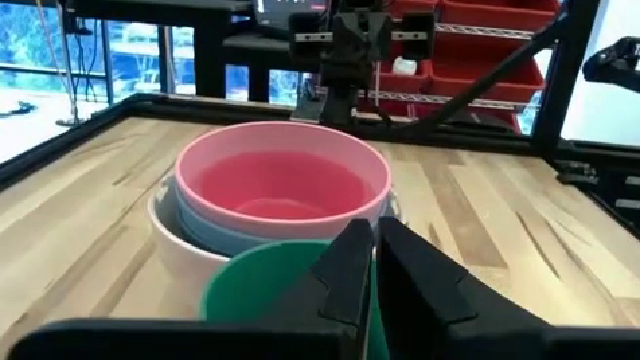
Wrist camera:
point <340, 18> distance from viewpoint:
531 millimeters
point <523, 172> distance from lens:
676 millimeters
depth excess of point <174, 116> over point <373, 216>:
484 millimeters
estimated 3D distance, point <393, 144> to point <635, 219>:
475 millimeters
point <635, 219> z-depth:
782 millimeters
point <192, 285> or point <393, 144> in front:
point <192, 285>
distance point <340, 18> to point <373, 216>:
338 millimeters
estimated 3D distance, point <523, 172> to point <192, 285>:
580 millimeters
